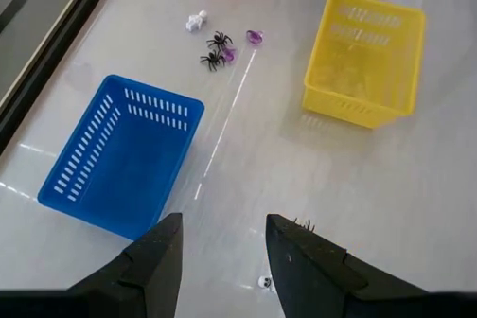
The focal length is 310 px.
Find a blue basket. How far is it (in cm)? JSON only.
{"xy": [110, 181], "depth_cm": 34.4}
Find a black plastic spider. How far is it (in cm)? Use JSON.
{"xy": [215, 57], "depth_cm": 40.3}
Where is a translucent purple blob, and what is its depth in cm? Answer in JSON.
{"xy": [255, 34], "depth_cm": 41.5}
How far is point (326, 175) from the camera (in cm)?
34.5
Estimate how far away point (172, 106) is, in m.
0.331
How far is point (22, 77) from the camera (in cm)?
38.6
